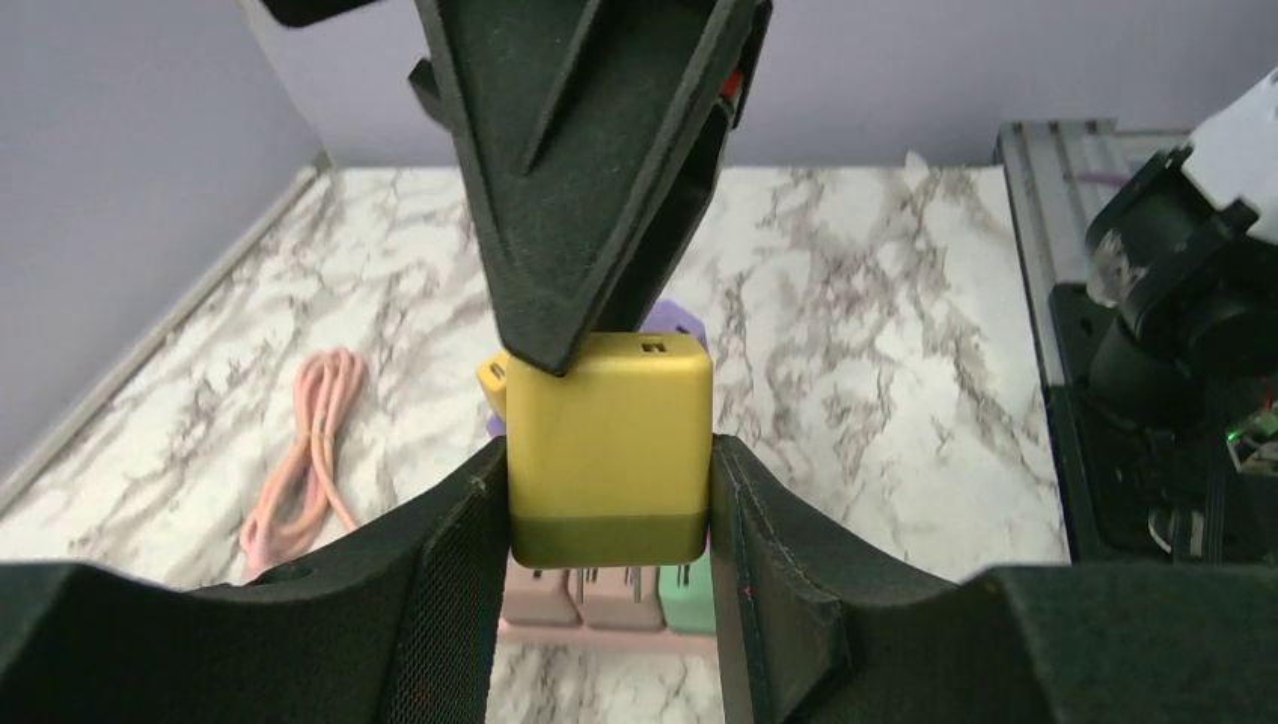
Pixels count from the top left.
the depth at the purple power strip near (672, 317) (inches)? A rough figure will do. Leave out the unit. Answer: 18
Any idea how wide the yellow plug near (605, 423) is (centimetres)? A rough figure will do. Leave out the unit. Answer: 4
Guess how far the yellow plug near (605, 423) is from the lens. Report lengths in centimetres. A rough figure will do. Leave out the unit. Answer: 12
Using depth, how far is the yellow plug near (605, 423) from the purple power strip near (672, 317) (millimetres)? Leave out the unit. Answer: 341
